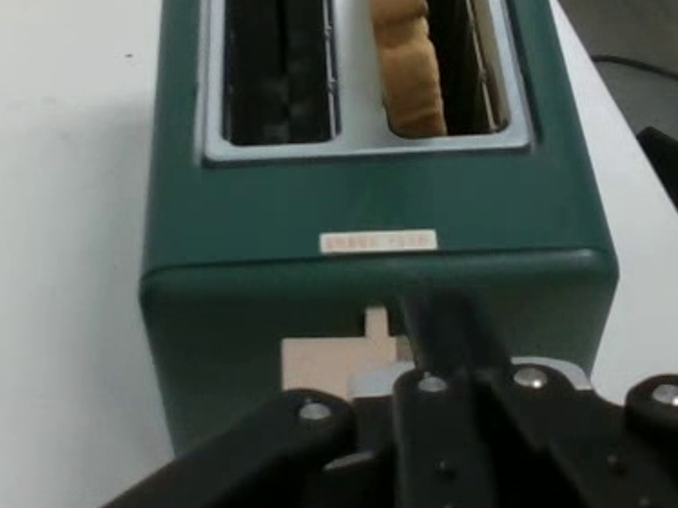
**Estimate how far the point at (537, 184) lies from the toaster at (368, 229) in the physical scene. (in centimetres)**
4.9 centimeters

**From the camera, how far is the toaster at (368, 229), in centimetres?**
29.8 centimeters

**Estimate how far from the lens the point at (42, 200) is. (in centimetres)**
51.6 centimeters

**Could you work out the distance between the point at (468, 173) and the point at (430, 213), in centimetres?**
1.8 centimeters

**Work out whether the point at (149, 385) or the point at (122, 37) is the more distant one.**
the point at (122, 37)

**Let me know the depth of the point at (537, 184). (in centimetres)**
30.6 centimeters

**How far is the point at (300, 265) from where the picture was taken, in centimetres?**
29.2 centimeters

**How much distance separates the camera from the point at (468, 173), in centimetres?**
31.0 centimeters

